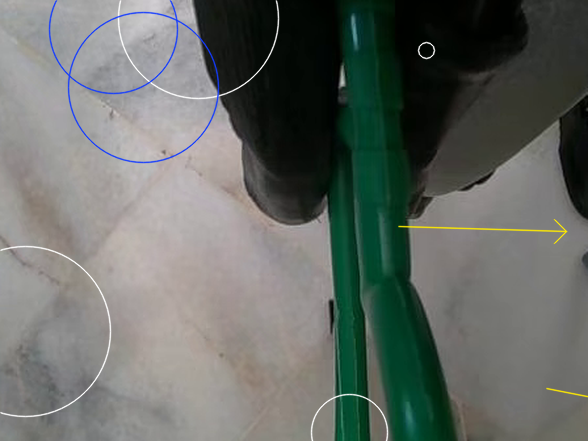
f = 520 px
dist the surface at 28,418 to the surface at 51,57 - 421 millimetres
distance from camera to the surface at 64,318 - 612 millimetres
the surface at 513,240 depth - 594 millimetres
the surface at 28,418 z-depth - 606 millimetres
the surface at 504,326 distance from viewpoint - 589 millimetres
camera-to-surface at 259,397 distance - 599 millimetres
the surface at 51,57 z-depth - 623 millimetres
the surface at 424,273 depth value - 596 millimetres
